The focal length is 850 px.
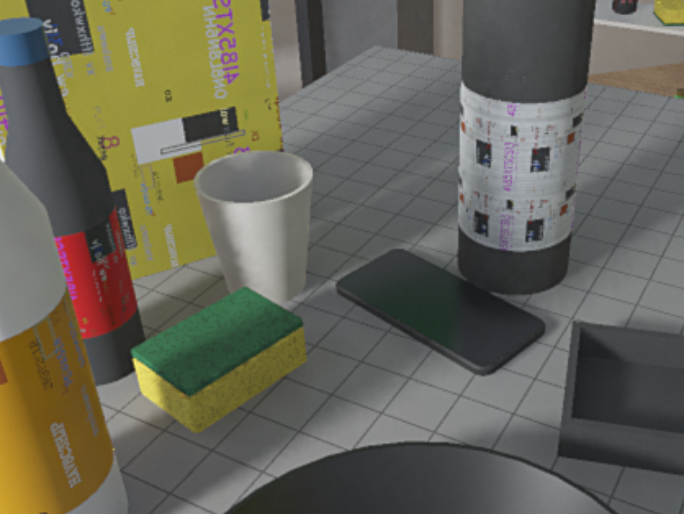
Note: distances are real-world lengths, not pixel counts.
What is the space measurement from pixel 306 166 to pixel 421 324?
14.3 centimetres

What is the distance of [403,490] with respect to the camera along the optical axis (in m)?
0.454

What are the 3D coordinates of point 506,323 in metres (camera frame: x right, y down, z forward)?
(0.116, 0.047, 0.595)

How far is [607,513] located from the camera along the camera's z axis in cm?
40.6

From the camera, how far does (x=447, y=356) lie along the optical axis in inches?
22.70

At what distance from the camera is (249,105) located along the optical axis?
25.87 inches

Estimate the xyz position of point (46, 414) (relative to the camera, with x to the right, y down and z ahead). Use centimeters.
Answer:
(-13.5, 7.3, 40.7)

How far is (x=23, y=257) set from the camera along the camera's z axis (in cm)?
37.2

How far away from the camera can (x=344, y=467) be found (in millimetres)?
450

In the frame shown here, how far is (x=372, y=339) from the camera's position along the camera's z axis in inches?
23.72

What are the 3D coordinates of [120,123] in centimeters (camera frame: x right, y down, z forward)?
(-15.5, -9.4, 61.9)

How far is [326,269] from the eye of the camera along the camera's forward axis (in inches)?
26.83

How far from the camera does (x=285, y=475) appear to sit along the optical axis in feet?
1.448
